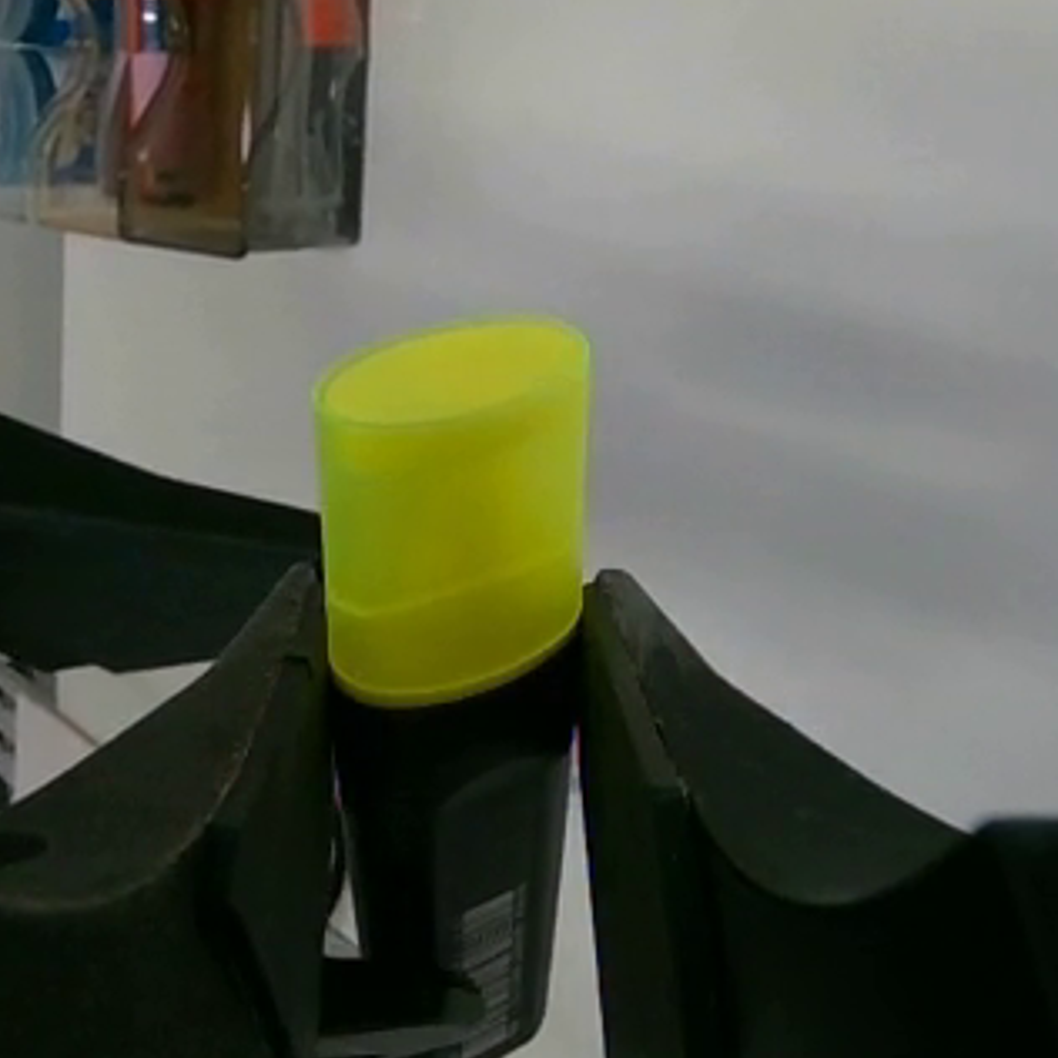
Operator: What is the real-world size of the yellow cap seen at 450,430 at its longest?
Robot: I'd say 1.3 in.
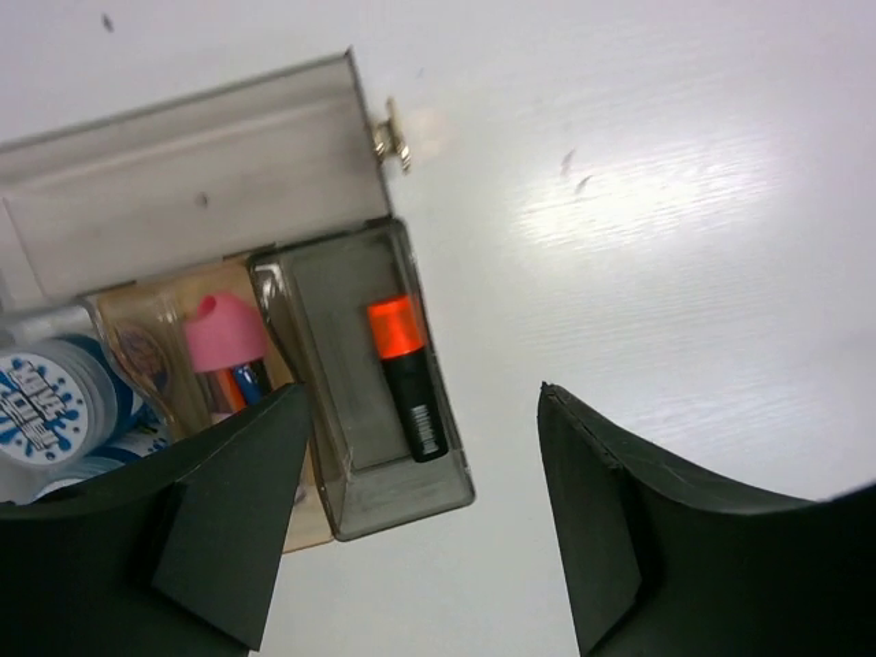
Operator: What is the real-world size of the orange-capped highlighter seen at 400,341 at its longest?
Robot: I'd say 4.1 in.
